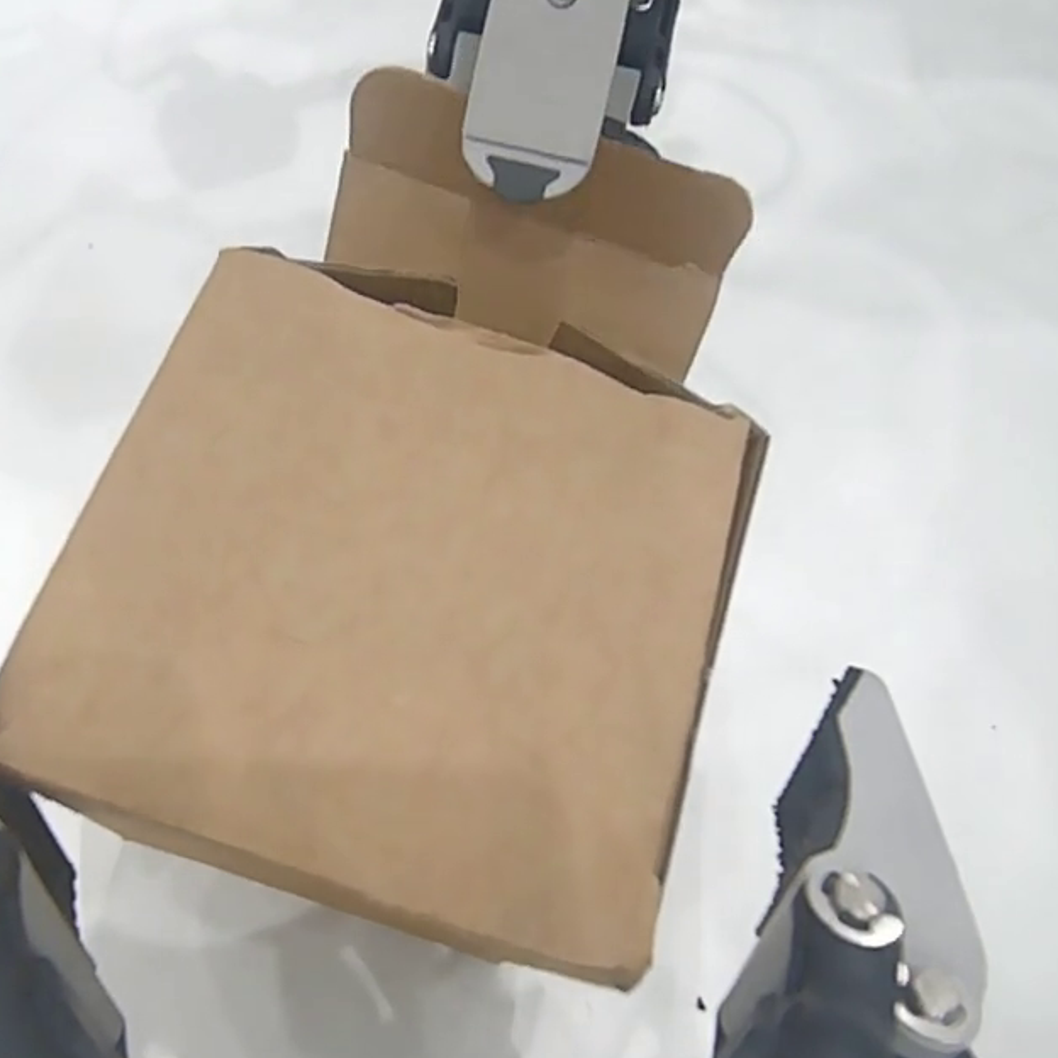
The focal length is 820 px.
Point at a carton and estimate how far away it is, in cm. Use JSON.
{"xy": [372, 628], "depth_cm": 10.0}
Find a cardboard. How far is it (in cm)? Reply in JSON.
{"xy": [621, 261], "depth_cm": 15.1}
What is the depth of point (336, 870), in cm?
8.7
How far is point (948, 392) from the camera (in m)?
0.241
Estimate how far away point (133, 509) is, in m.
0.106
